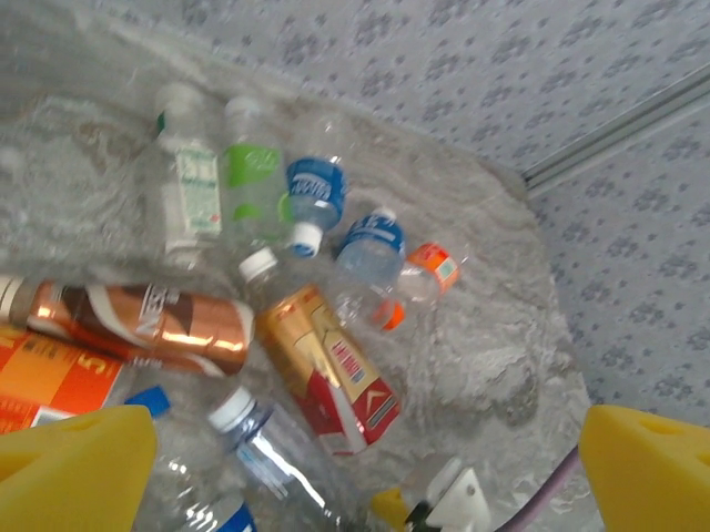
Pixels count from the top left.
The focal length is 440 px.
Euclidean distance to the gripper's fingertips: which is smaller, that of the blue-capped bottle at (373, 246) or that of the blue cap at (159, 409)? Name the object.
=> The blue cap.
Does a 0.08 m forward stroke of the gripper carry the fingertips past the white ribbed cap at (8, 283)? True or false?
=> False.
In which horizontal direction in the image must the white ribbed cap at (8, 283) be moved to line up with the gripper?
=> Right.
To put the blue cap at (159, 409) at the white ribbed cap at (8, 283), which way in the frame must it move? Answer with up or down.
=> Up.
